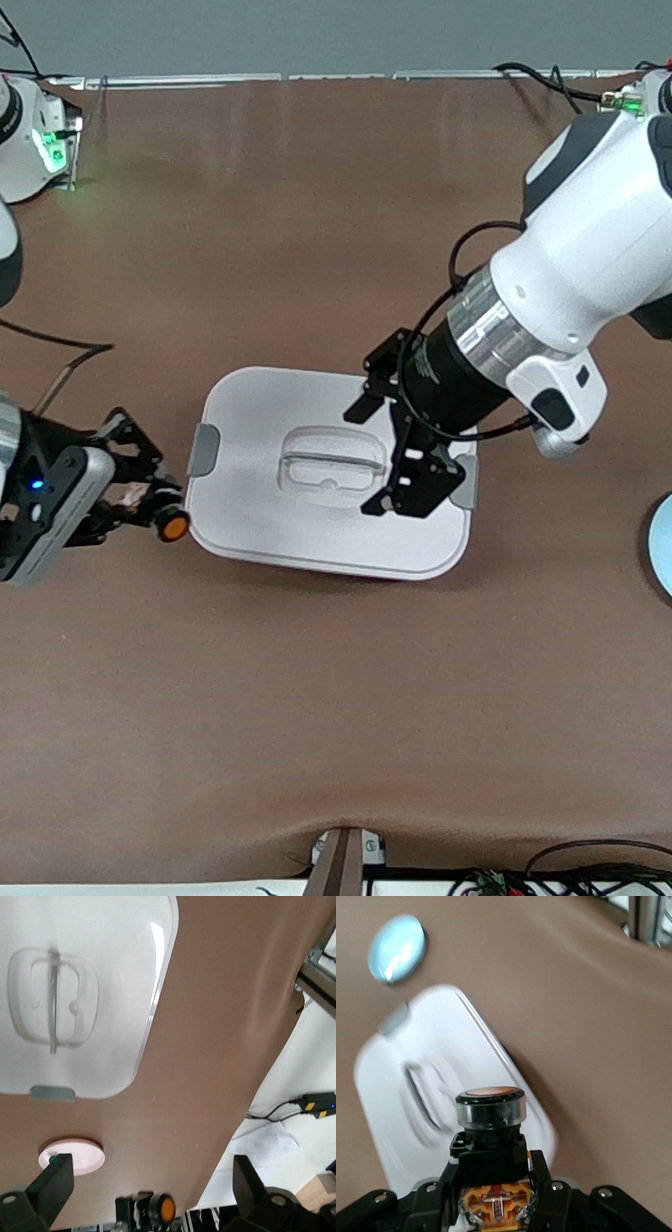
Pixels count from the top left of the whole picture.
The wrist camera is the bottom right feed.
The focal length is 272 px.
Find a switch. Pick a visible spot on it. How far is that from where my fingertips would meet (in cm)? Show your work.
Where the fingertips would meet: pixel (498, 1163), depth ≈ 16.4 cm
Switch: pixel (489, 1124), depth ≈ 12.2 cm
Ahead = object depth - fingertip depth = 12.2 - 16.4 = -4.2 cm
Right of the fingertips ≈ -0.1 cm
Down from the fingertips ≈ -3.3 cm
Distance = sqrt(ahead^2 + right^2 + down^2) = sqrt((-4.2)^2 + (-0.1)^2 + (-3.3)^2) = 5.3 cm
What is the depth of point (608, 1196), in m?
0.10
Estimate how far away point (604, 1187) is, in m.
0.11
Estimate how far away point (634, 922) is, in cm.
45.8
